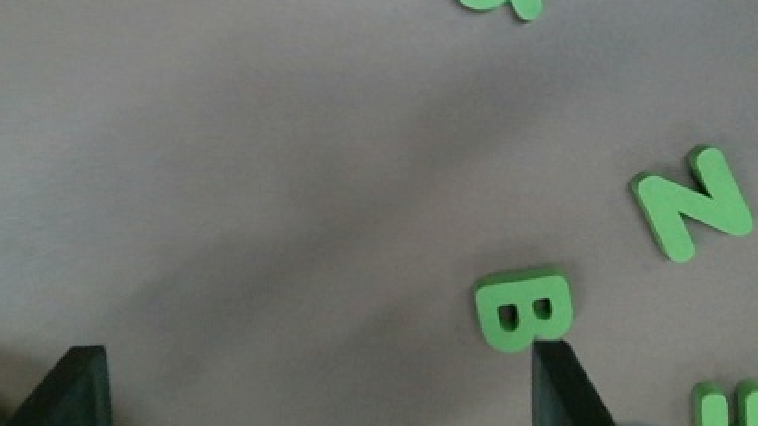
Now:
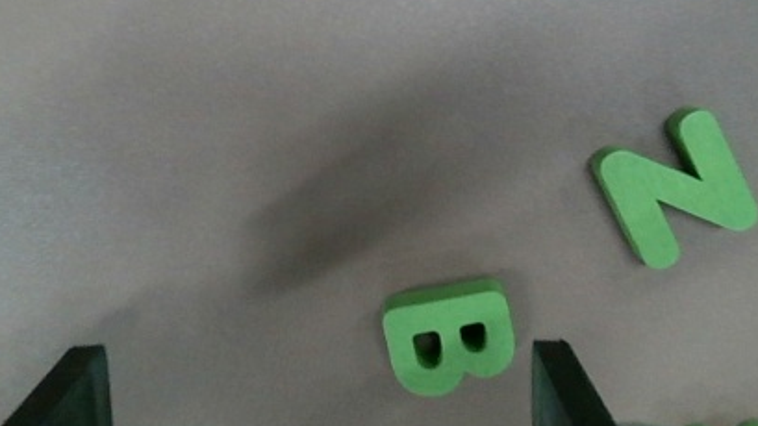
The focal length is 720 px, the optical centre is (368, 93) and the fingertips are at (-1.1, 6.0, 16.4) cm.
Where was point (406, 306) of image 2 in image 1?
[492, 284]
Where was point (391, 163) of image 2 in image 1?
[484, 179]
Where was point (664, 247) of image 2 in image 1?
[684, 246]
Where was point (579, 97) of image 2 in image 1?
[623, 135]
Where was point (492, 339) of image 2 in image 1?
[556, 311]
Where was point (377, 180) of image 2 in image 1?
[473, 191]
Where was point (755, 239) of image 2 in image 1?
[751, 243]
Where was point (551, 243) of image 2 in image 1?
[600, 241]
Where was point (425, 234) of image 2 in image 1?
[508, 232]
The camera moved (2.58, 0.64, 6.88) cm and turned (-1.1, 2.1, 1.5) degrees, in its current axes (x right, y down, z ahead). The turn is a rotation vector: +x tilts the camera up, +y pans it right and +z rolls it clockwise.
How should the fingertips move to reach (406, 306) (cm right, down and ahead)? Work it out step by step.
Match in image 1: (492, 284)
Lens distortion: small
Corrected for the turn = (492, 284) rotated by (1.1, -2.1, -1.5) degrees = (469, 265)
Shift in x = 469 - 406 = 63 px
Pixels from centre = 469 - 368 = 101 px
Depth = (focal length * move right - pixels from centre * move ahead) / shift = (720 * 2.58 - 101 * 6.88) / 63 = (1857.6 - 694.88) / 63 = 1162.72 / 63 = 18.5 cm
Right of the camera = (x - centre x) * depth / focal length = (406 - 368) * 18.5 / 720 = 1.0 cm
Down from the camera = (y - centre y) * depth / focal length = (306 - 93) * 18.5 / 720 = 5.5 cm
Offset = (right, down, depth) - fingertips = (1.0, 5.5, 18.5) - (-1.1, 6.0, 16.4) = (2.1, -0.5, 2.1) cm
Between the fingers? no
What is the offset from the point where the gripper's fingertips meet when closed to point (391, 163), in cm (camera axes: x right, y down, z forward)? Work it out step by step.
Match in image 1: (484, 179)
Lens distortion: small
Corrected for the turn = (484, 179) rotated by (1.1, -2.1, -1.5) degrees = (459, 162)
Shift in x = 459 - 391 = 68 px
Pixels from centre = 459 - 368 = 91 px
Depth = (focal length * move right - pixels from centre * move ahead) / shift = (720 * 2.58 - 91 * 6.88) / 68 = (1857.6 - 626.08) / 68 = 1231.52 / 68 = 18.1 cm
Right of the camera = (x - centre x) * depth / focal length = (391 - 368) * 18.1 / 720 = 0.6 cm
Down from the camera = (y - centre y) * depth / focal length = (163 - 93) * 18.1 / 720 = 1.8 cm
Offset = (right, down, depth) - fingertips = (0.6, 1.8, 18.1) - (-1.1, 6.0, 16.4) = (1.7, -4.2, 1.7) cm
Between the fingers? no
